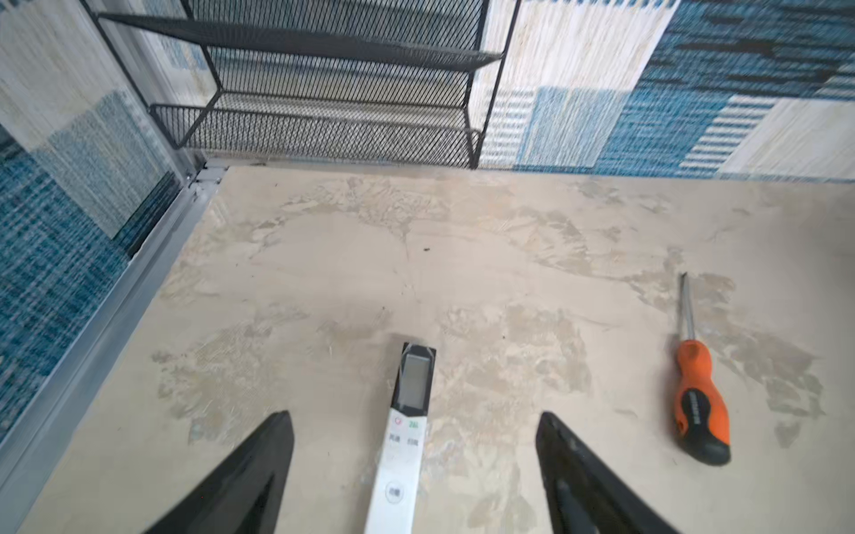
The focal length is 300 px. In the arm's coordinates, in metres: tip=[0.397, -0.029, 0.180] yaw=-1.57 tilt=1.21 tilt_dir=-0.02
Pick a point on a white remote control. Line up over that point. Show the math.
White remote control: pixel (396, 481)
Where the gripper would land: (397, 494)
Offset right in the image ≈ -0.001 m
Offset up in the image ≈ 0.007 m
Image right, in the arm's axes = (cos(yaw), sin(yaw)) = (cos(-1.57), sin(-1.57)) = (0.001, -1.000)
Image up, in the arm's axes = (-sin(yaw), cos(yaw)) = (1.000, 0.001)
Move = offset right × image right + offset up × image up = -0.001 × (0.001, -1.000) + 0.007 × (1.000, 0.001) = (0.007, 0.001) m
Target = tip + move = (0.397, -0.029) + (0.007, 0.001) = (0.404, -0.028) m
Distance to move = √(0.007² + 0.001²) = 0.007 m
Already lined up (within 0.02 m)? 0.007 < 0.02, so yes
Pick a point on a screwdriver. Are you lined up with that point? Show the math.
Screwdriver: pixel (702, 418)
Where the gripper would land: (397, 494)
Offset right in the image ≈ 0.233 m
Offset up in the image ≈ 0.043 m
Image right, in the arm's axes = (cos(yaw), sin(yaw)) = (cos(-1.57), sin(-1.57)) = (0.001, -1.000)
Image up, in the arm's axes = (-sin(yaw), cos(yaw)) = (1.000, 0.001)
Move = offset right × image right + offset up × image up = 0.233 × (0.001, -1.000) + 0.043 × (1.000, 0.001) = (0.043, -0.233) m
Target = tip + move = (0.397, -0.029) + (0.043, -0.233) = (0.440, -0.262) m
Distance to move = √(0.043² + (-0.233)²) = 0.237 m
Lined up (within 0.02 m)? 0.237 ≥ 0.02, so no
